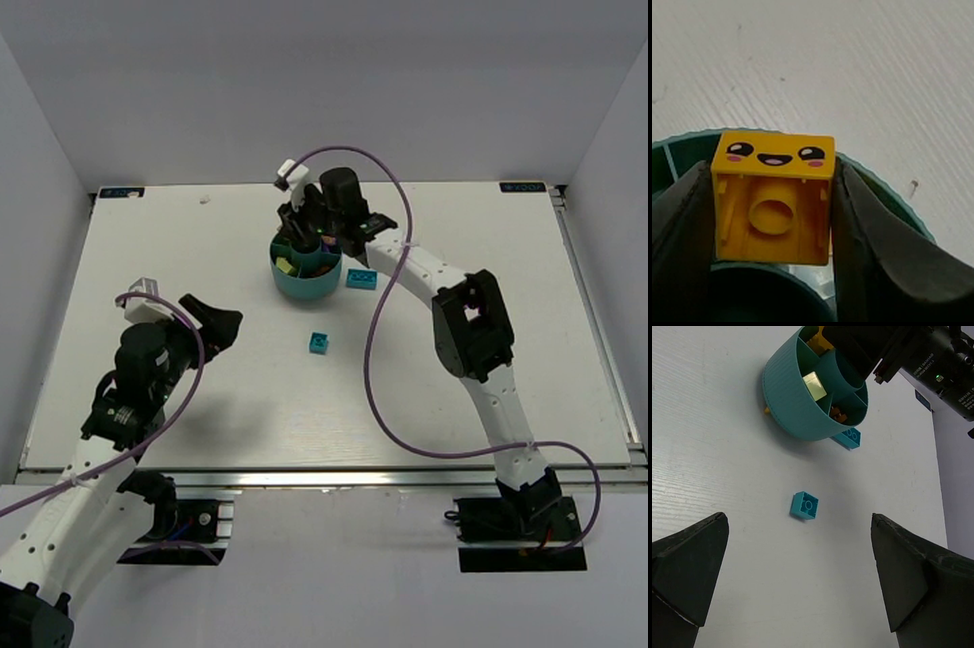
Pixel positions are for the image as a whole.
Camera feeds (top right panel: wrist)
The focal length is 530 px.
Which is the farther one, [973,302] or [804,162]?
[804,162]

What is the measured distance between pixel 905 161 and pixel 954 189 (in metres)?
0.030

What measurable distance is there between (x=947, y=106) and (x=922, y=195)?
0.051m

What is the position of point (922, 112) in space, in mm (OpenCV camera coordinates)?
(60, -27, 290)

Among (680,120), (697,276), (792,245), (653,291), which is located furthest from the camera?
(680,120)

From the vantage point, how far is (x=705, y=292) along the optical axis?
13.2 centimetres

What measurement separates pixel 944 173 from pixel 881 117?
0.146ft

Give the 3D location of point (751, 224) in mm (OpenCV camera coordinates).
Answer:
(-16, 17, 142)

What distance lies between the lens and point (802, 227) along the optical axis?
0.144 m

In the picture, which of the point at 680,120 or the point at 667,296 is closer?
the point at 667,296

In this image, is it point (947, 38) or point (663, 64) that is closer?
point (663, 64)

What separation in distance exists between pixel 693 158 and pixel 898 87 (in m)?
0.148

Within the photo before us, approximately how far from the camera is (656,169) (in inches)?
6.93

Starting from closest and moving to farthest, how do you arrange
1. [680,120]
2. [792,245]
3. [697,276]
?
1. [697,276]
2. [792,245]
3. [680,120]

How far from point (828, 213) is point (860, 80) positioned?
158 millimetres

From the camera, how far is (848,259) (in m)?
0.100

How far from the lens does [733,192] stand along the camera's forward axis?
5.62 inches

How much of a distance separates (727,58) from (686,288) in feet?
0.629

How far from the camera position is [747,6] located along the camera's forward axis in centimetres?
28.8

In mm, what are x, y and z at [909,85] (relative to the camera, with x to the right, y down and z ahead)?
(53, -42, 292)

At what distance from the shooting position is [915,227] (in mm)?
180

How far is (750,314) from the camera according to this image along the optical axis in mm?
150

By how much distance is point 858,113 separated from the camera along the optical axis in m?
0.285
